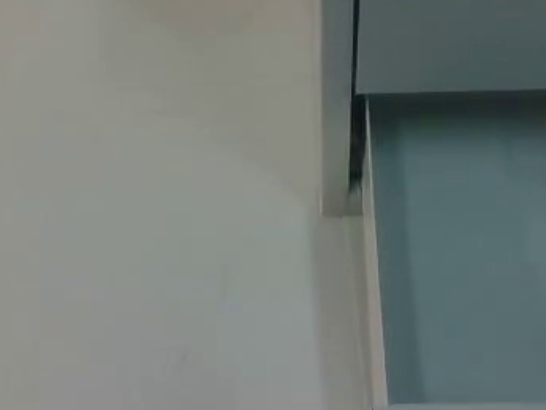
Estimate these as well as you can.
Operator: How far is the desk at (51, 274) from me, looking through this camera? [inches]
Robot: 21.5 in
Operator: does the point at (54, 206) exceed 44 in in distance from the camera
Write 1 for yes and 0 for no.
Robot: 0
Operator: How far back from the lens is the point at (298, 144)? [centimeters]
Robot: 60.2 cm
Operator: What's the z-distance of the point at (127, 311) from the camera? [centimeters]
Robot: 52.8 cm
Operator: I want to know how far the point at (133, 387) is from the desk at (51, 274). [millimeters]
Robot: 88 mm
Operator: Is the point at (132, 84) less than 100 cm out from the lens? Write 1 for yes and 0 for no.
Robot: 1
